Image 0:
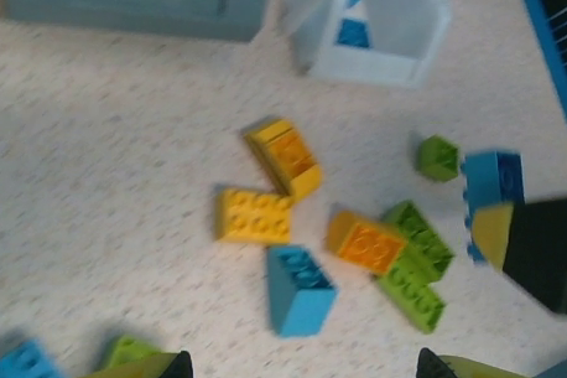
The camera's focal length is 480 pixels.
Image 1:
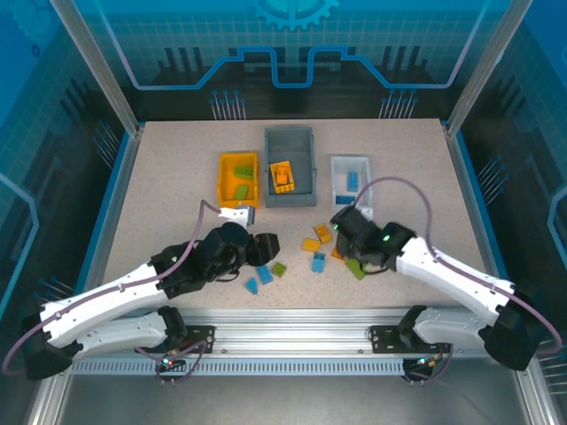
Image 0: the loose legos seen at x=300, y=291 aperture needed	47 millimeters
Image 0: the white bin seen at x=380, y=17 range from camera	453 millimeters
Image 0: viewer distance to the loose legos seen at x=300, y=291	295 millimeters
